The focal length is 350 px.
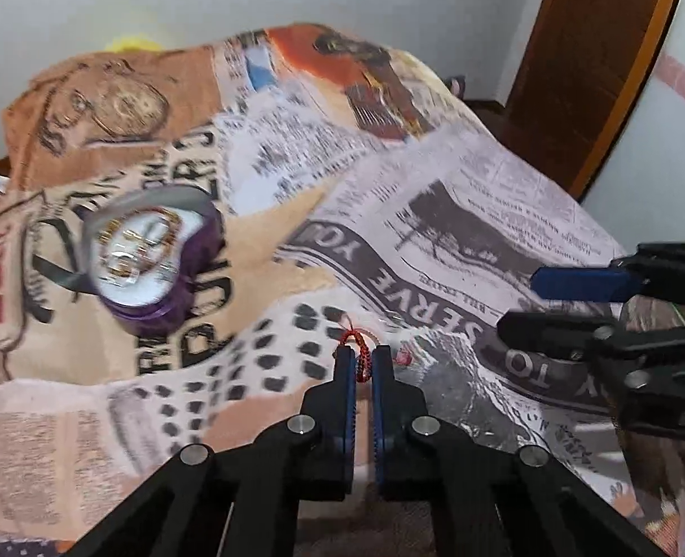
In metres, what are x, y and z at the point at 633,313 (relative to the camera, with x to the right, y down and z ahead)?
(0.219, 0.029, 0.194)

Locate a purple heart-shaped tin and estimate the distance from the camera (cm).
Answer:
(154, 262), 19.2 cm

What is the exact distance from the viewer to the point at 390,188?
0.232 meters

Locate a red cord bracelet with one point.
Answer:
(358, 352)

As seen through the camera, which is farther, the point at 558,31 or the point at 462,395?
the point at 558,31

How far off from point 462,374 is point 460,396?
12 millimetres

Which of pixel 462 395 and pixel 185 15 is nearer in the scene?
pixel 462 395

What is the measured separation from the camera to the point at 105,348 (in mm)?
175

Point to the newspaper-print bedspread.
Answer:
(478, 222)

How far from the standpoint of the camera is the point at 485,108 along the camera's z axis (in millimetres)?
1920

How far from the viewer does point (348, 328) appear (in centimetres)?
16.1

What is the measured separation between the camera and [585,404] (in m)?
0.122

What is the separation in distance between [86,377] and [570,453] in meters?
0.253

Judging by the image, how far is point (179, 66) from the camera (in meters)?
0.518

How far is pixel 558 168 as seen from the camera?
163.2cm

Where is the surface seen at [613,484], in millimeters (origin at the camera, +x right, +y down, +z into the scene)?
(106, 84, 88)

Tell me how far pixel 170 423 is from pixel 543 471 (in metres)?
0.166

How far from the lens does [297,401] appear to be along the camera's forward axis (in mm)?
135

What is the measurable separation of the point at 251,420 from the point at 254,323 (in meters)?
0.053

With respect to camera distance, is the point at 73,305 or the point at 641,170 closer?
the point at 73,305
